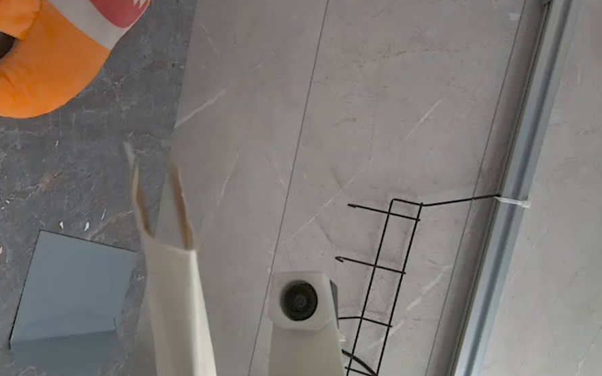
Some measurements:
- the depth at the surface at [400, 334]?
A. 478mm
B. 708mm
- B
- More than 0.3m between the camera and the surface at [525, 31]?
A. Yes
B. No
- A
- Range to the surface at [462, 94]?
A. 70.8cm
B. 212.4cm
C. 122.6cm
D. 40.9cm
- A
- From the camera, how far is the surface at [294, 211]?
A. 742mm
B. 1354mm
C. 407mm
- A
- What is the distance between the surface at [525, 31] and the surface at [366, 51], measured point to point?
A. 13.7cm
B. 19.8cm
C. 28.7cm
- B
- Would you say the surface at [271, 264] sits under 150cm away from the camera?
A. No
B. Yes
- B
